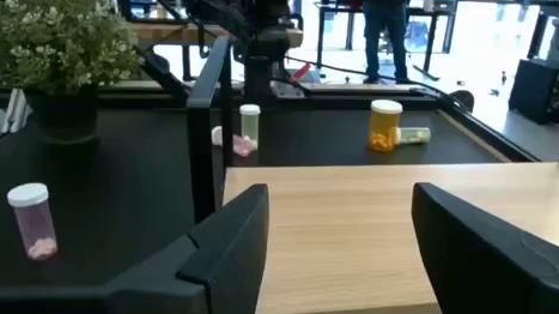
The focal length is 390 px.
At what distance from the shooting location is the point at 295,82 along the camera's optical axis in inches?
29.68

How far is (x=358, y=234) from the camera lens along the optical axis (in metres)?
0.33

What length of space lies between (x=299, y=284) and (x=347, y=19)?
3557 mm

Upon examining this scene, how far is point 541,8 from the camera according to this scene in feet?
10.39

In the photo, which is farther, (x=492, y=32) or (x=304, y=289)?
(x=492, y=32)

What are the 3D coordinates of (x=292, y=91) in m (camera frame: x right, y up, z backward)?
(0.027, 0.126, -0.747)

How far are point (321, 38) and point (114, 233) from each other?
332.8cm

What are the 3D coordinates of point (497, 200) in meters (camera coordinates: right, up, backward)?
(0.215, -0.043, -0.367)

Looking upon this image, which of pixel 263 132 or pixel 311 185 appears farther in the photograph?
pixel 263 132

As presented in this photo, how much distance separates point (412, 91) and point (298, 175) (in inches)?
18.54

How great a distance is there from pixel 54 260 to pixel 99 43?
27.8 cm

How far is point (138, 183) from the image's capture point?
18.62 inches

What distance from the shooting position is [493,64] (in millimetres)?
3489

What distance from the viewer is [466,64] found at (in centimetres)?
360.4

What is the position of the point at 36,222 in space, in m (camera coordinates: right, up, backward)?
(-0.199, -0.053, -0.339)

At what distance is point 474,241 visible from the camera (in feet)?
0.25

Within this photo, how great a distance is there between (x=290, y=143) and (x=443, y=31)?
3.67 meters

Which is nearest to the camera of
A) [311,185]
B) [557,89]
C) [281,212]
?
[281,212]

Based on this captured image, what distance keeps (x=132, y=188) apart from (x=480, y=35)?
3.99m

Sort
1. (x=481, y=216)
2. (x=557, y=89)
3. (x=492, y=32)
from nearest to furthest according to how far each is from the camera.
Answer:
1. (x=481, y=216)
2. (x=557, y=89)
3. (x=492, y=32)

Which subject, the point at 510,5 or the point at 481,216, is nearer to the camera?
the point at 481,216

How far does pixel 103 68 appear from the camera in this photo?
50.1 centimetres

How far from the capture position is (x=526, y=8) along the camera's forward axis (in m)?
3.36
